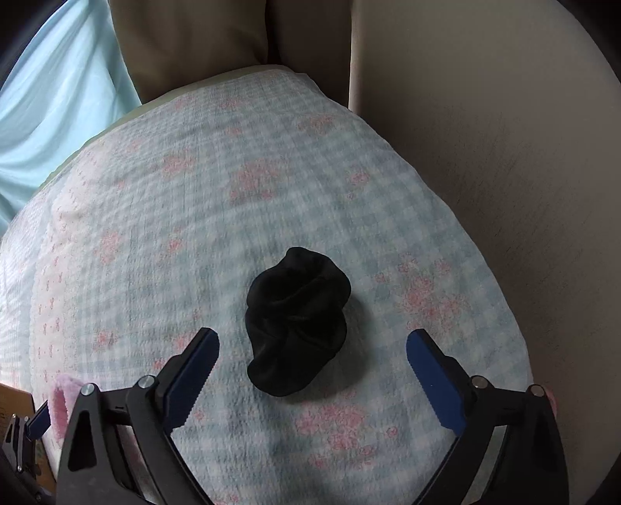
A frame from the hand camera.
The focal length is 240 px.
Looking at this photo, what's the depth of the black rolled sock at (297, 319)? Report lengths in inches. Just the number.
4.3
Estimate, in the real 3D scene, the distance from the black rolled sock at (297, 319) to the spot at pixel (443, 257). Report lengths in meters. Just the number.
0.107
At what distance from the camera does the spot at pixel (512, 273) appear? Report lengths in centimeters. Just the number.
24.9
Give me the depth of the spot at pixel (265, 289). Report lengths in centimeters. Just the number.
11.7
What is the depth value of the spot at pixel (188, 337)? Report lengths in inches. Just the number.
5.5
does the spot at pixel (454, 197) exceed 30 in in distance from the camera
no
